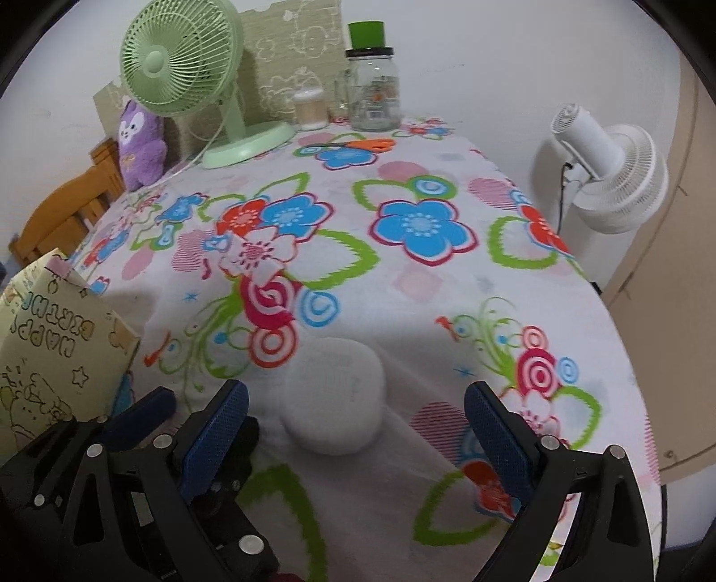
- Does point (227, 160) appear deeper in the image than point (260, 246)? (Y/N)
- Y
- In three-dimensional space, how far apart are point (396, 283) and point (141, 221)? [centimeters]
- 36.9cm
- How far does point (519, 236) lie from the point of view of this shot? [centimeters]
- 18.6cm
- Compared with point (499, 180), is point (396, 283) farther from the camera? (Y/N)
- N
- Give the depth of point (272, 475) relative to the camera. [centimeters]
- 10.5cm
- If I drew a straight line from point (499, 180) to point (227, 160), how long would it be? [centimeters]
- 38.0cm
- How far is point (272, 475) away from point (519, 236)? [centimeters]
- 23.0cm
